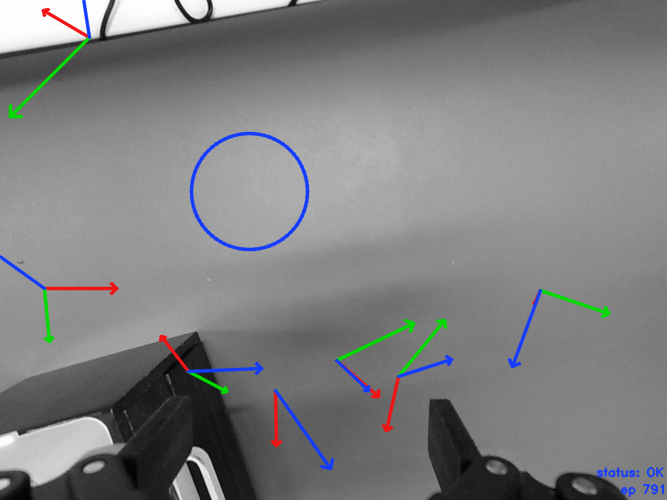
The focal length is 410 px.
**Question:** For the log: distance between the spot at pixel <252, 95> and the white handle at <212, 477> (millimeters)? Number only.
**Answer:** 451

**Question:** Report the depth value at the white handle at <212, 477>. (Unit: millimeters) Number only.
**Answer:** 423

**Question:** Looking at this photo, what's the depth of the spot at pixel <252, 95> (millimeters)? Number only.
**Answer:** 518

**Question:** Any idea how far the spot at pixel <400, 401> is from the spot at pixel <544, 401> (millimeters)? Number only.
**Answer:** 204

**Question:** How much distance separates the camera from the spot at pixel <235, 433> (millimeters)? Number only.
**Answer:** 586

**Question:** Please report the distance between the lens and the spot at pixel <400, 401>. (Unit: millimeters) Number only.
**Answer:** 576

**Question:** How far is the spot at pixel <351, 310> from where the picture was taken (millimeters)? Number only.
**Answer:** 557

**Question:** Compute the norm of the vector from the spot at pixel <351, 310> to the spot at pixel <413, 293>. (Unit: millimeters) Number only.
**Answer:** 87

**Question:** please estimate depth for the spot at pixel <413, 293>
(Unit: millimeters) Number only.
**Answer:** 552

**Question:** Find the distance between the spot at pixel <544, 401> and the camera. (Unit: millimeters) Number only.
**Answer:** 571

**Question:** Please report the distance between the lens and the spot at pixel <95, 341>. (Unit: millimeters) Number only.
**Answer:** 574

